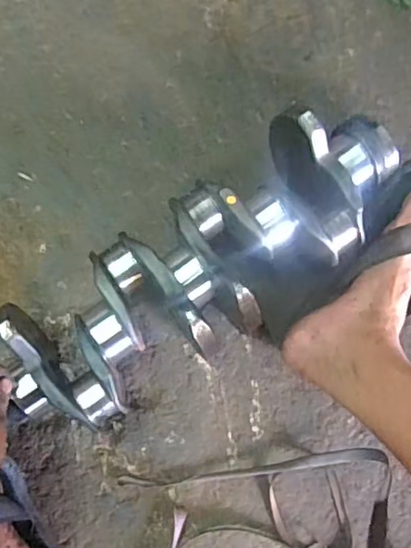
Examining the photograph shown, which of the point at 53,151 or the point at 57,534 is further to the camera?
the point at 53,151

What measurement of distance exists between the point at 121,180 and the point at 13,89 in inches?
6.78

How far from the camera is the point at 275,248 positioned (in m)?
0.600

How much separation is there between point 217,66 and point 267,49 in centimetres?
6.7

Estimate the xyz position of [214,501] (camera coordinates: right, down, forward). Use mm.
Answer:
(10, 264, 626)

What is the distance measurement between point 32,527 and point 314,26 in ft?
2.234

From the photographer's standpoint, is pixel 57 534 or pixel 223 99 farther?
pixel 223 99

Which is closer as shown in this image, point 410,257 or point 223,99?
point 410,257

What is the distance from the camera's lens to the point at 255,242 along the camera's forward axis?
600 mm

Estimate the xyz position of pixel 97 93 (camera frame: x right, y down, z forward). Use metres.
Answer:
(-0.134, -0.215, 0.735)

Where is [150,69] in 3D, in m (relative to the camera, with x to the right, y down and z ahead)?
(-0.070, -0.245, 0.745)

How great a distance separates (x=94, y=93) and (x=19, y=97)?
0.091 metres

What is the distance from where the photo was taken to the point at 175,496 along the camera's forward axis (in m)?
0.627

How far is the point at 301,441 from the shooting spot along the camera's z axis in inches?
25.41

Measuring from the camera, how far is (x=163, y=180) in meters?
0.715

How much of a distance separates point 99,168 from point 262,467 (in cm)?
40.8

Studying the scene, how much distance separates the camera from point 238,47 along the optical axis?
755 mm

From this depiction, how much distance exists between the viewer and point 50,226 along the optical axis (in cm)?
69.2

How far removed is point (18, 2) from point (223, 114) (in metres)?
0.289

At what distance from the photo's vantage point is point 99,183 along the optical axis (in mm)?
707

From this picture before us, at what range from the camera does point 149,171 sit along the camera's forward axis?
0.719m
